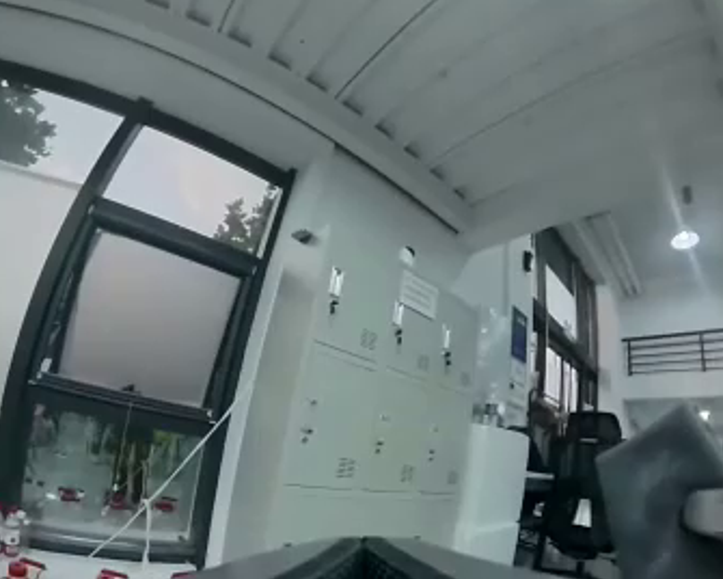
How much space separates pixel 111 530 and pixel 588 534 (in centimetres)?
270.5

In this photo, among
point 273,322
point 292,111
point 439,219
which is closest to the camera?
point 273,322

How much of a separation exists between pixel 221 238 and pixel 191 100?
0.804m

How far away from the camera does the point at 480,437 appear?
4.477 feet

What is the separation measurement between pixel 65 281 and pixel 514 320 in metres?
3.141

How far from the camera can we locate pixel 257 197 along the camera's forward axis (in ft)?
6.441

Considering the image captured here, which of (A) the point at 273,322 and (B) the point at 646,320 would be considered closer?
(A) the point at 273,322

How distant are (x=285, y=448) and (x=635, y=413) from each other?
255.51 inches

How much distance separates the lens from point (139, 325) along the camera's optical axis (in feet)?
4.744

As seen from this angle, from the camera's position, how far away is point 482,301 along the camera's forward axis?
2514mm

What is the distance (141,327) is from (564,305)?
16.981 ft

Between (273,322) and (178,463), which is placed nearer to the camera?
(273,322)

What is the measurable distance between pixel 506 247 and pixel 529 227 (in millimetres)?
870

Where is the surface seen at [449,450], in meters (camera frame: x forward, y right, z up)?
(1.269, 0.395, -0.686)

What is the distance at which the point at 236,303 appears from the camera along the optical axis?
168.2 cm

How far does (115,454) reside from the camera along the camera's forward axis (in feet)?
4.353

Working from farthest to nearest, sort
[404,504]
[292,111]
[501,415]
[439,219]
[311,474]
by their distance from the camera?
[439,219], [292,111], [501,415], [404,504], [311,474]

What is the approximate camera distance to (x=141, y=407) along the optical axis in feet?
3.912

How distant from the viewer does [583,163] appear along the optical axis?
6.075 ft

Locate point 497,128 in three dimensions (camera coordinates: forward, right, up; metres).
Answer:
(1.873, 0.794, 0.988)

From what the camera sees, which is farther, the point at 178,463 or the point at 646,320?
the point at 646,320

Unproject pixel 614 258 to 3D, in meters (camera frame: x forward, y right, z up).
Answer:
(5.201, 4.527, 0.784)

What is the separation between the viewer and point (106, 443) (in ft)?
4.297
